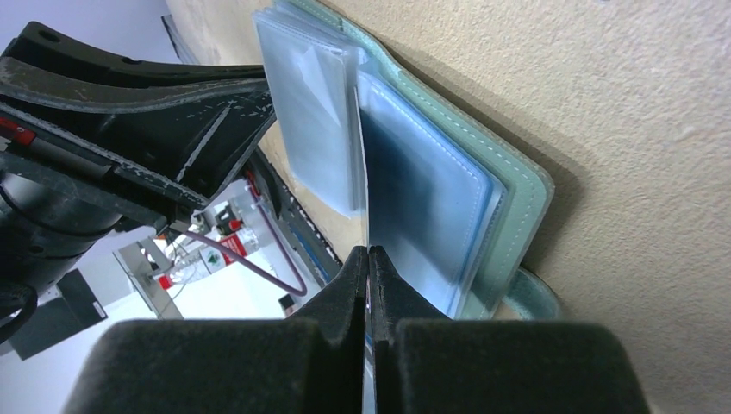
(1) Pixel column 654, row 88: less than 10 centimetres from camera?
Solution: yes
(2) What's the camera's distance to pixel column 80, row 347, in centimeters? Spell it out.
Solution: two hundred forty-four centimetres
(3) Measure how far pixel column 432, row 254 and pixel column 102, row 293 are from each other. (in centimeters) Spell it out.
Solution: one hundred forty centimetres
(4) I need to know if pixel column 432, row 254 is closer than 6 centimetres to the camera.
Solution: no
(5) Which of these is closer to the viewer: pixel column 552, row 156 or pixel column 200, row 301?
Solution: pixel column 552, row 156
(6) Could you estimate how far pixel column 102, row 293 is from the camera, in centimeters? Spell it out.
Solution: one hundred nineteen centimetres
